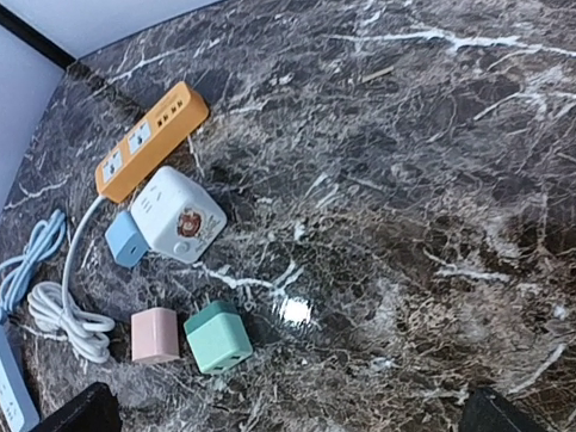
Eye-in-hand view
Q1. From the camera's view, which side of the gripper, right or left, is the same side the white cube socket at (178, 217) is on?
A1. Left.

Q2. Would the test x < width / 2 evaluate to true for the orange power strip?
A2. Yes.

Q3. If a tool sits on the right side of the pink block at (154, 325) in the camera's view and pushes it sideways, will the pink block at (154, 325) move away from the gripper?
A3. Yes.

